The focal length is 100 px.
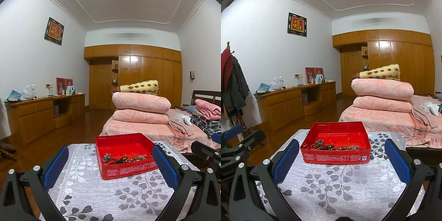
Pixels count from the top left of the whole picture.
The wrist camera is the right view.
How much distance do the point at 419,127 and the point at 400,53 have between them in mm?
2937

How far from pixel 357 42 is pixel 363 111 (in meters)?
3.103

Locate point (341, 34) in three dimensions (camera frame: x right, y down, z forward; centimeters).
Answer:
(28.9, -281.4, 310.6)

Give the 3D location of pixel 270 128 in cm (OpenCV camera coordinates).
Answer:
(-102.3, 28.8, 152.9)

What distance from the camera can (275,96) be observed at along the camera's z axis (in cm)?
148.9

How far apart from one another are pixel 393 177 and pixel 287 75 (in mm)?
2428

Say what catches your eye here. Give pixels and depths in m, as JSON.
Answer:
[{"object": "grey leaf-print cloth", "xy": [341, 183], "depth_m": 0.256}, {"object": "red tin box", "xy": [335, 142], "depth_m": 0.479}, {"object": "bed", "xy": [392, 119], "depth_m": 0.778}]

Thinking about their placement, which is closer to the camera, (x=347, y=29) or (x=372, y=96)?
(x=372, y=96)

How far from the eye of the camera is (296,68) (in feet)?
7.553

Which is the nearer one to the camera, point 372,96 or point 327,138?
point 327,138

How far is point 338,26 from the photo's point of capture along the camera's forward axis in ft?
10.007

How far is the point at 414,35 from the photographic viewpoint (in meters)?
1.830

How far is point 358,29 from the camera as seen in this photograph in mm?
2754

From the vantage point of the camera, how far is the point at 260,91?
136.9 centimetres

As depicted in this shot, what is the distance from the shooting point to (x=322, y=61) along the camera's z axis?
3.058 m

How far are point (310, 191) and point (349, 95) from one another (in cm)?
409.3

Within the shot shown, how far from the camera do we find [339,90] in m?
4.183

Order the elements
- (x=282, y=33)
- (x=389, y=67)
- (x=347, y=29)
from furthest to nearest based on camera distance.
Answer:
(x=347, y=29) > (x=282, y=33) > (x=389, y=67)
